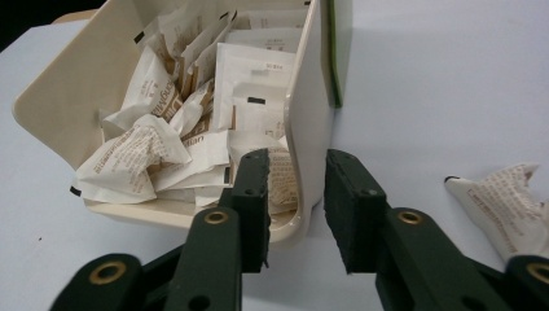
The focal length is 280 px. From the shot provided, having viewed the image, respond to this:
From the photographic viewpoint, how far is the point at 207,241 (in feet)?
0.201

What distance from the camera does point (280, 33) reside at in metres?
0.183

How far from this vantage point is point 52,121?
14.6 cm

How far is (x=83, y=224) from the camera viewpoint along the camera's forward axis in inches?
8.88

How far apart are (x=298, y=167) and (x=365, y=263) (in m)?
0.036

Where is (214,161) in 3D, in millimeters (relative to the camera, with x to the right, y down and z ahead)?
(-34, 3, 160)

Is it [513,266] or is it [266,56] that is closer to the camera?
[513,266]

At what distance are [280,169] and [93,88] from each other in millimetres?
124

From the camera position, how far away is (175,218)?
142 mm

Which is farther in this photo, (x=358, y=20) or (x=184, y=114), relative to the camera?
(x=358, y=20)

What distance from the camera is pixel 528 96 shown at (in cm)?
19.4

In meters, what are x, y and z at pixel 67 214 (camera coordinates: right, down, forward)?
(-0.175, 0.050, 0.237)

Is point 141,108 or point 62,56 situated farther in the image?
point 141,108

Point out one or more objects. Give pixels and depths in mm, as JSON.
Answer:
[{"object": "stray packet", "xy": [501, 195], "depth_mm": 136}]

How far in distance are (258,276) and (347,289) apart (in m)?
0.052

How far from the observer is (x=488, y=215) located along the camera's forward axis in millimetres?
144

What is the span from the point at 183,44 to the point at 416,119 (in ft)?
0.573

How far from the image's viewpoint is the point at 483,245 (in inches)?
5.85
